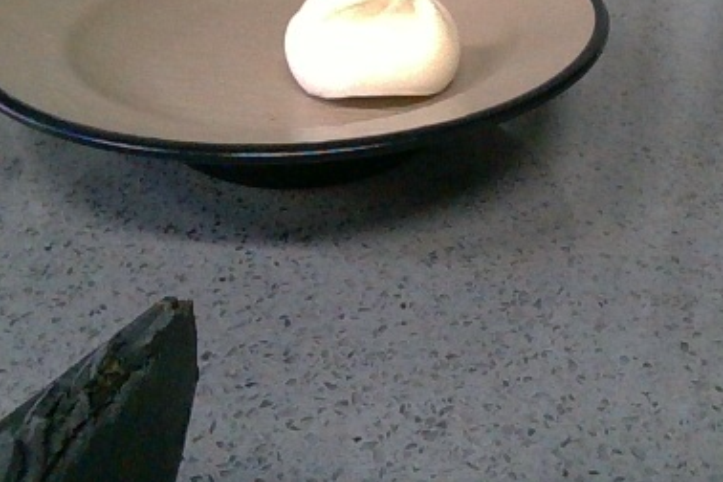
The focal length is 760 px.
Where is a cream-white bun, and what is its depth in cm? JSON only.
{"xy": [373, 39], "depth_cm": 24.5}
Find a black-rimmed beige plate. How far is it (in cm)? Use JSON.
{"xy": [104, 27], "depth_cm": 29.0}
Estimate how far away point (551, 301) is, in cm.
21.4
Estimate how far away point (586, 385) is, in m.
0.188
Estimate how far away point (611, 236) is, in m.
0.241
